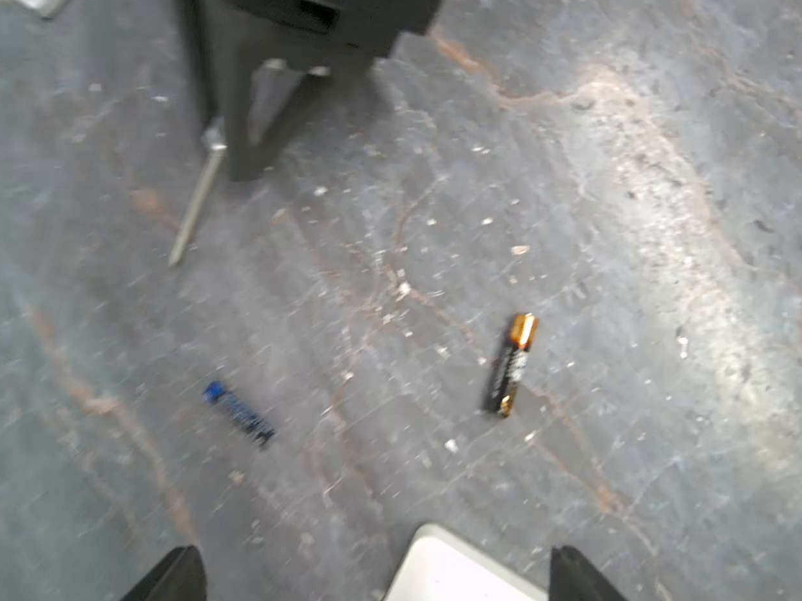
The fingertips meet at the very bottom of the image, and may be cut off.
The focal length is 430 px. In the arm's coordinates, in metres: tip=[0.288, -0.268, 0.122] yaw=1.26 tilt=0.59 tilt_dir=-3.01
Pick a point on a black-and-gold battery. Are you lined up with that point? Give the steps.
Black-and-gold battery: at (511, 363)
Spot straight below the gripper: (432, 460)
Gap right in the image ≈ 0.035 m
Gap up in the image ≈ 0.042 m
Image right, in the arm's axes = (cos(yaw), sin(yaw)) = (cos(1.26), sin(1.26)) = (0.306, 0.952)
Image up, in the arm's axes = (-sin(yaw), cos(yaw)) = (-0.952, 0.306)
Move = gap right · image right + gap up · image up = 0.035 · (0.306, 0.952) + 0.042 · (-0.952, 0.306) = (-0.029, 0.046) m
Goal = tip + move = (0.288, -0.268) + (-0.029, 0.046) = (0.259, -0.222) m
Length of the move = √((-0.029)² + 0.046²) = 0.054 m
Lined up (within 0.02 m)? 0.054 ≥ 0.02, so no
